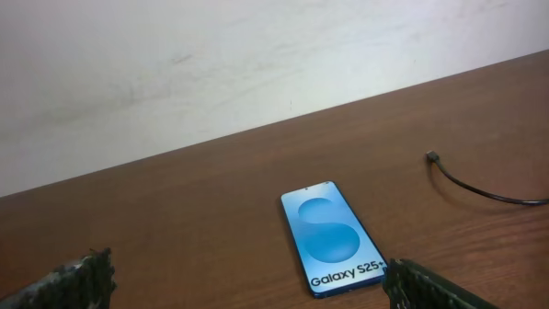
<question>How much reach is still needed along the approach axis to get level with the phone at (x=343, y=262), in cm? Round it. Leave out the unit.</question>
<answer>15</answer>
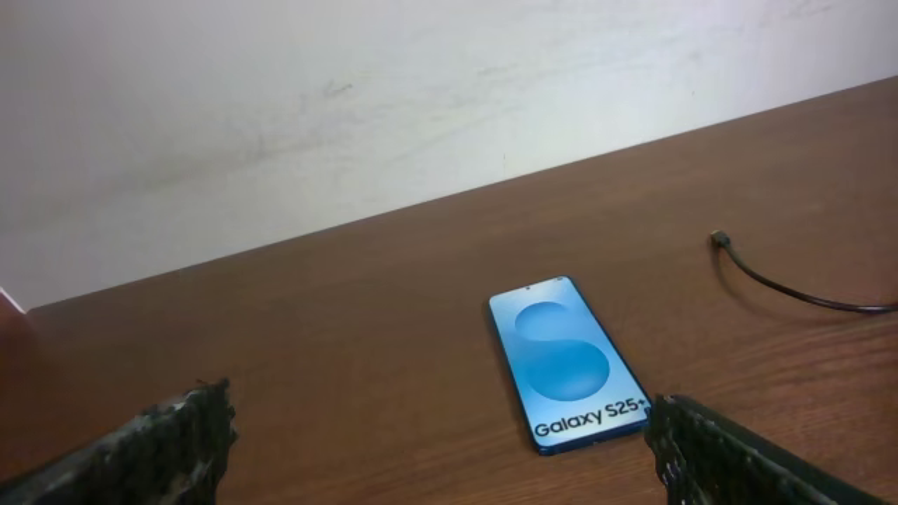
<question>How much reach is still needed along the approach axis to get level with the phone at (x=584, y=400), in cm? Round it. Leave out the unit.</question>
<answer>15</answer>
